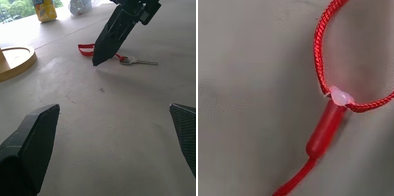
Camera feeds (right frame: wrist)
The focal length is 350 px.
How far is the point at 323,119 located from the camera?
10.4 cm

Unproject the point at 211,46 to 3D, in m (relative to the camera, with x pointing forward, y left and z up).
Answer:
(0.112, 0.028, 0.017)

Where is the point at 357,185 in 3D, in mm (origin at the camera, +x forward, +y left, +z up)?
(103, -18, -25)

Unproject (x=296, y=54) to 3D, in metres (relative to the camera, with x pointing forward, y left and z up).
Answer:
(0.108, 0.000, 0.014)

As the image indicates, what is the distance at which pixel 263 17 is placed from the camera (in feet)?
0.36

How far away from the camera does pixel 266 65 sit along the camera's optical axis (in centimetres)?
10.9

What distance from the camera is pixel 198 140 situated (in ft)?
0.35

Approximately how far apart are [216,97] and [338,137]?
40 mm

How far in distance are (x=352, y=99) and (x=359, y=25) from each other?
2.3 cm

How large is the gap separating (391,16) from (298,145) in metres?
0.05

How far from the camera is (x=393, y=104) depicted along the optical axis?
0.10m

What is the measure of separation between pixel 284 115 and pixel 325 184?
2.4 centimetres

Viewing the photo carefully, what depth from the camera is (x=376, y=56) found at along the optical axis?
106 mm

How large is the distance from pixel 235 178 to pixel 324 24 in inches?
2.14

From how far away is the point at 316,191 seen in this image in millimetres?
103

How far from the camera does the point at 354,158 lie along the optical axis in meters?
0.10

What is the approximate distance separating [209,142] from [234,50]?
31 millimetres

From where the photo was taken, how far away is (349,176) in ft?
0.34
